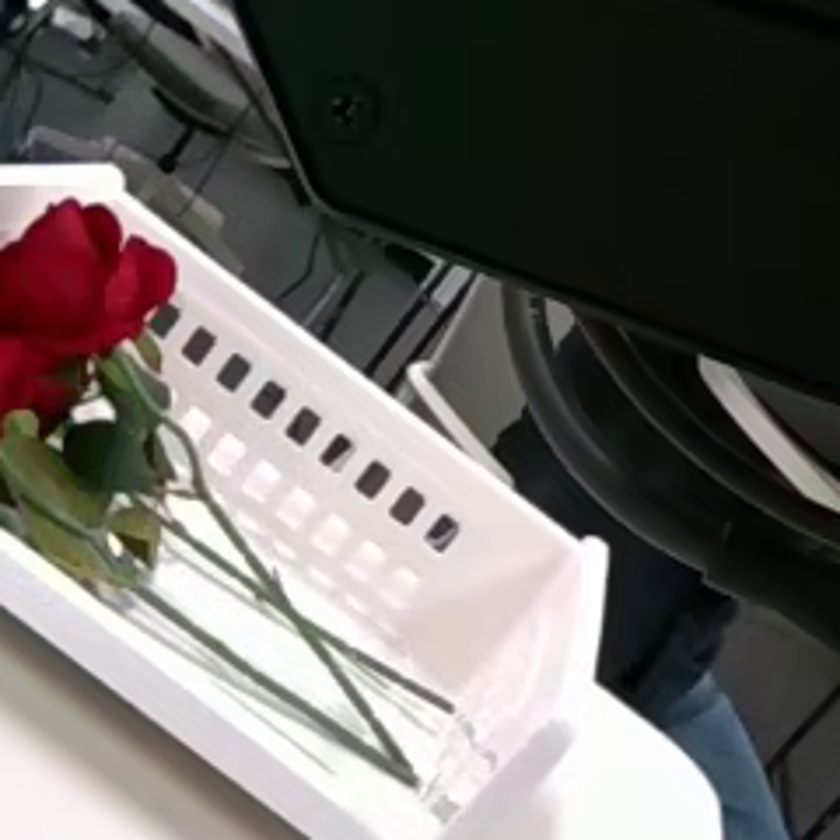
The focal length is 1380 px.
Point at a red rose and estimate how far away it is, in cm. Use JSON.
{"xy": [71, 278], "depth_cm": 60.1}
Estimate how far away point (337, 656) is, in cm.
71.6
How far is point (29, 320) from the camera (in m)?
0.594
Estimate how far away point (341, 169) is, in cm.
8.6
